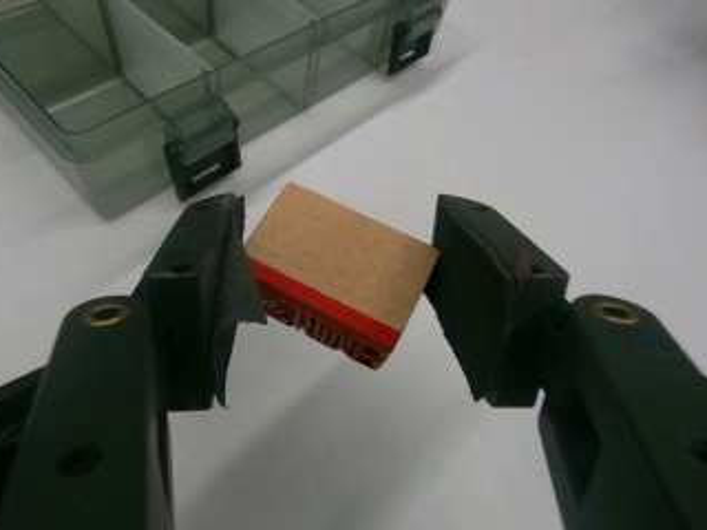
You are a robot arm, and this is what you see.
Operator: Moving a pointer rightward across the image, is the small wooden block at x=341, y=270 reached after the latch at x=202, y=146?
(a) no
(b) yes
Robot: b
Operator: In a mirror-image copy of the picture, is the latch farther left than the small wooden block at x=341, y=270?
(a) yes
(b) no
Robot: b
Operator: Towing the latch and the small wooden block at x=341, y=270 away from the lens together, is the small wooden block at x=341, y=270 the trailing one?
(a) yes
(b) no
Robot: a
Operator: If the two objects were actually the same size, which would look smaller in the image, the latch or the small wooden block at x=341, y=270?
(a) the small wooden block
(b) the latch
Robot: b
